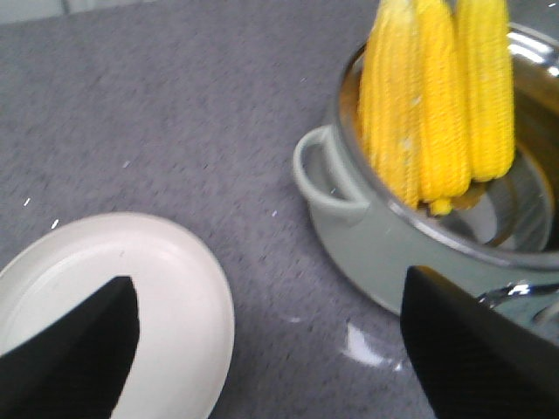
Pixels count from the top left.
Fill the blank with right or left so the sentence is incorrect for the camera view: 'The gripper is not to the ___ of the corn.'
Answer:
Left.
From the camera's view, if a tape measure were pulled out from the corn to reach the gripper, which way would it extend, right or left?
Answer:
Left.
